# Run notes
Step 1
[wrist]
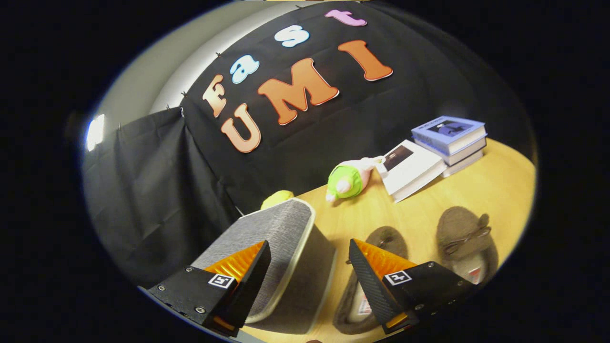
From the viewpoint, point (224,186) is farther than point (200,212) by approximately 17.4 cm.
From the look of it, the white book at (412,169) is 33.4 cm from the camera.
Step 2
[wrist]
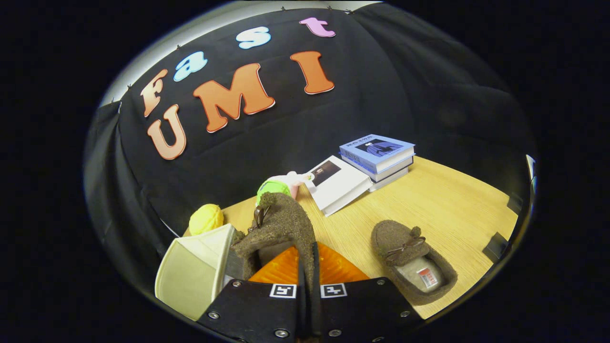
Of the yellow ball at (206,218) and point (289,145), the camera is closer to the yellow ball at (206,218).
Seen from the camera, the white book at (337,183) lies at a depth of 44.0 cm.
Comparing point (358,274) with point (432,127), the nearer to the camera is point (358,274).
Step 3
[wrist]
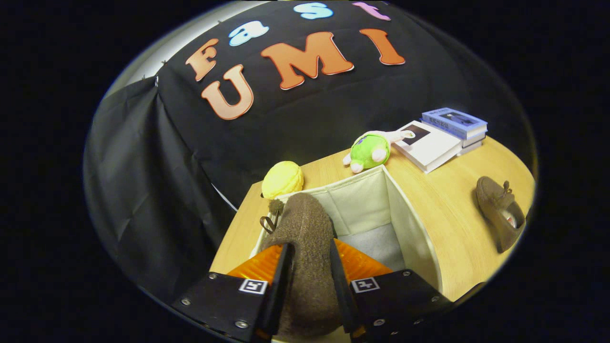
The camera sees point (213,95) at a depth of 59.8 cm.
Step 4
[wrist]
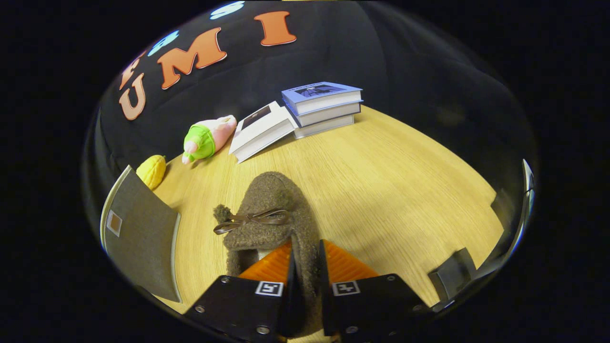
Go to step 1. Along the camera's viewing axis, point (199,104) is 85.3 cm out.
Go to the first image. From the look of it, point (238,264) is 9.0 cm from the camera.
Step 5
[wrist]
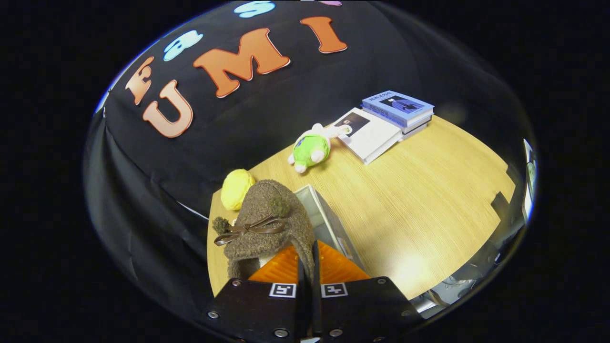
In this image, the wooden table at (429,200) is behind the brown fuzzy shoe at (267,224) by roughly 15.4 cm.
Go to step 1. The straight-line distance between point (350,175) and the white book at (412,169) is 17.0 cm.
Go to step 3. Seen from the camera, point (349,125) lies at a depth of 65.8 cm.
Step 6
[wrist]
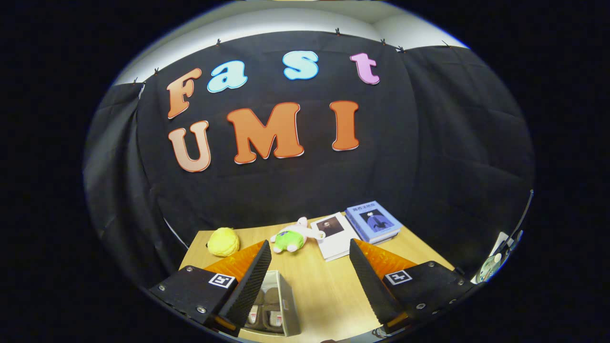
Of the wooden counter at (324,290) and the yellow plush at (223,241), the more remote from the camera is the yellow plush.
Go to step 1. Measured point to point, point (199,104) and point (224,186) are 78.3 cm apart.
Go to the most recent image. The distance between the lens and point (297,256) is 56.2 cm.
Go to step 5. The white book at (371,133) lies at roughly 45.2 cm from the camera.
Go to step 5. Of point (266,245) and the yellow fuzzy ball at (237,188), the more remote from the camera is the yellow fuzzy ball at (237,188).
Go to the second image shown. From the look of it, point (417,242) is 16.5 cm from the camera.
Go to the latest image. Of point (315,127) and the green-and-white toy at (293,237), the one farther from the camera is point (315,127).
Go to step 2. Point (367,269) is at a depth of 21.8 cm.
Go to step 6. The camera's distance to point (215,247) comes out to 51.5 cm.
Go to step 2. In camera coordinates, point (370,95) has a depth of 66.2 cm.
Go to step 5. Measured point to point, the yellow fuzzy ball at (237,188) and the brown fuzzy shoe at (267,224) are 42.5 cm apart.
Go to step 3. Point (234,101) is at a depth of 62.2 cm.
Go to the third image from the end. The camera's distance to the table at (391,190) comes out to 19.1 cm.
